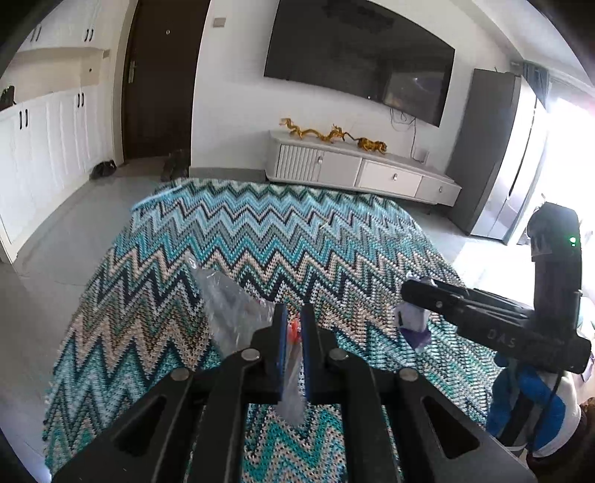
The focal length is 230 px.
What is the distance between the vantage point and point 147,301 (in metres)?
0.216

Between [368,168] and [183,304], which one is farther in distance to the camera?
[368,168]

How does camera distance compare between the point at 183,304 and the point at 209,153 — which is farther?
the point at 209,153

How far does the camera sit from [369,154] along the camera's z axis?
4.855 ft

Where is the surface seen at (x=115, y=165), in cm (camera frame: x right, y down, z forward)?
(-180.1, -86.3, 165.0)

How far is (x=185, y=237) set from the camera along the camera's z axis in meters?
0.316

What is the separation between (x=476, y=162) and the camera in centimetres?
152.4

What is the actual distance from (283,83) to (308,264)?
1.521 metres

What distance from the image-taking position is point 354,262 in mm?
340

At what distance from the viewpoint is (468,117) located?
4.857 feet

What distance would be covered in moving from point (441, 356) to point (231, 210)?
15.76 inches

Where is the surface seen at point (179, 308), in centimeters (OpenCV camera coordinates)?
(-12.6, 6.3, 22.2)

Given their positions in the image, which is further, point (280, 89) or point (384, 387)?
point (280, 89)

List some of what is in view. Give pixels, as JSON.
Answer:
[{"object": "clear plastic bag", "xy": [231, 312]}]

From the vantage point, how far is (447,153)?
5.896ft

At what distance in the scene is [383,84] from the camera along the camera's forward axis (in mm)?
1306

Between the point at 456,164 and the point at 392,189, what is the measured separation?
95.3 cm

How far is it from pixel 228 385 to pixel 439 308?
0.491ft
